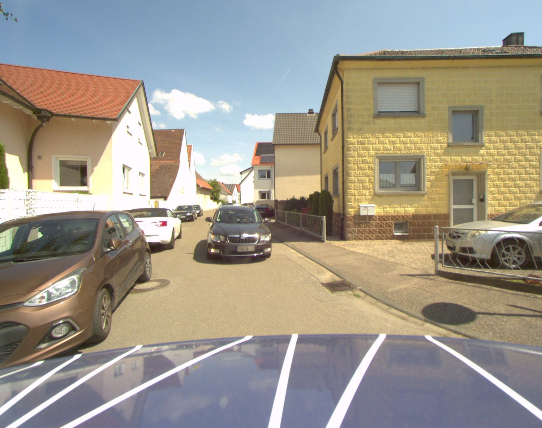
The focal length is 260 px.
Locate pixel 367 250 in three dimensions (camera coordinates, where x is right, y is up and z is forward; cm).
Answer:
(326, -120, 839)

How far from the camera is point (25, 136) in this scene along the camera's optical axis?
11.0 m

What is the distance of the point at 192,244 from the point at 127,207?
17.1ft

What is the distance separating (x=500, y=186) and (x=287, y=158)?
51.5 ft

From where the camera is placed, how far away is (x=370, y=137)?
29.9ft

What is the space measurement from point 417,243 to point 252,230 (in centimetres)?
616

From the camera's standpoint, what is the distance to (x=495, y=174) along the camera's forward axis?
8741mm

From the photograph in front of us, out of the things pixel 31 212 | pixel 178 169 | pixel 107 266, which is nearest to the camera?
pixel 107 266

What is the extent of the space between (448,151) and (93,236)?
10.6 metres

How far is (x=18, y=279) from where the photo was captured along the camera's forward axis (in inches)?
122

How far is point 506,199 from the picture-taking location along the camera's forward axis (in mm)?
8750

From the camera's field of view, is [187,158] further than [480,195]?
Yes

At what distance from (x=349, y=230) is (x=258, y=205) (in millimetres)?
21813

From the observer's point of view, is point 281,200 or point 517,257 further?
point 281,200

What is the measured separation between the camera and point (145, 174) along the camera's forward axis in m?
18.0

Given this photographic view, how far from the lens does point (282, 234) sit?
44.4 feet

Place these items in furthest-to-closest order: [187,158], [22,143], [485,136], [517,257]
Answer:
1. [187,158]
2. [22,143]
3. [485,136]
4. [517,257]

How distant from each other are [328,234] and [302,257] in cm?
324

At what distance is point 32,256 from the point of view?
14.2 ft

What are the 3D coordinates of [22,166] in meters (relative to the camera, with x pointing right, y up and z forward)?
(-9.35, 1.82, 10.82)

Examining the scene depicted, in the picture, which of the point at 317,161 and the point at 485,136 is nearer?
the point at 485,136

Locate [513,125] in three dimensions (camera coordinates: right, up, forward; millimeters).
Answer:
(8893, 3240, 8565)

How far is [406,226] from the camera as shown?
30.6 feet
